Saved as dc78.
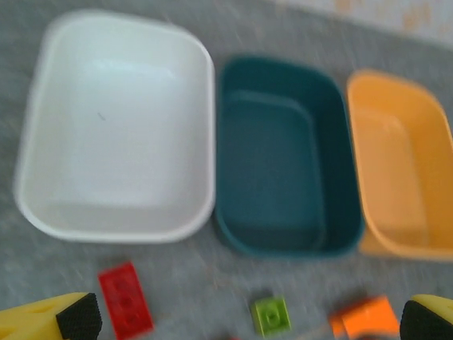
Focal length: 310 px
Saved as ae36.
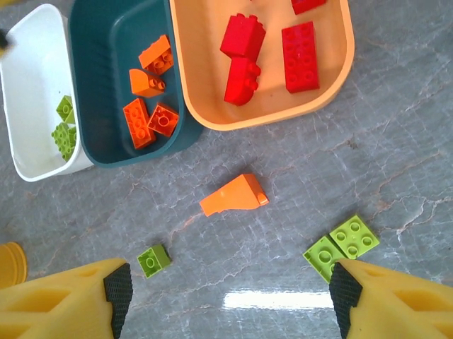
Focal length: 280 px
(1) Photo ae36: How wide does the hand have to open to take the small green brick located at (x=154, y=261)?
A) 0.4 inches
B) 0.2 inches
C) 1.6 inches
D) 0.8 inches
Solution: C
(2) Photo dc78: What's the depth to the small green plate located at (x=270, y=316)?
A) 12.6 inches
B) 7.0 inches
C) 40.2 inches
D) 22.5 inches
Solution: A
